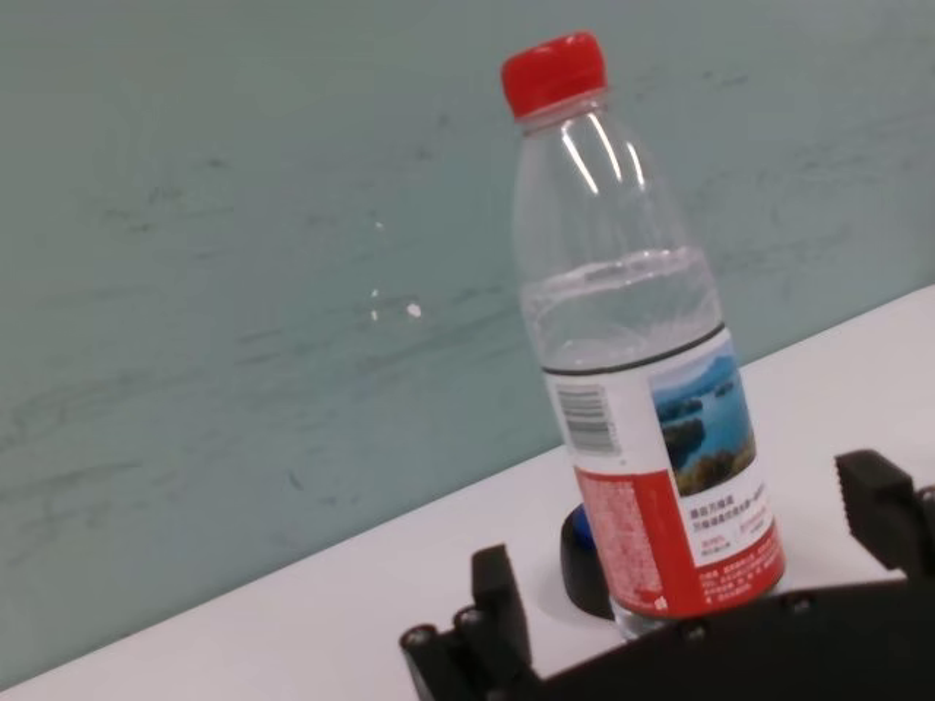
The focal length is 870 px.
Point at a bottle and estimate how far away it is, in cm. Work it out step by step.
Position in the image: (618, 292)
Endpoints: (538, 354), (717, 300)
Span in the image = √((717 − 538)² + (354 − 300)²) = 187 px
True span ≈ 6.1 cm
Depth = focal length × true span ÷ span in the image = 870 × 6.1 ÷ 187 = 28.4 cm
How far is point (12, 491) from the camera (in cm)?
48.5
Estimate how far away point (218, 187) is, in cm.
51.0
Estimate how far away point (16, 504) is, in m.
0.487
